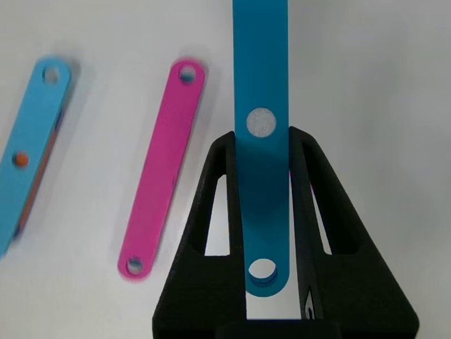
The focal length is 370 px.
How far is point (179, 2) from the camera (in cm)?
21.2
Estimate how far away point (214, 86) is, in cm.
21.6
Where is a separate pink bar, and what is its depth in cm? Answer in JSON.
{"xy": [182, 94], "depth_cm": 20.1}
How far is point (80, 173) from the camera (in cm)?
21.4
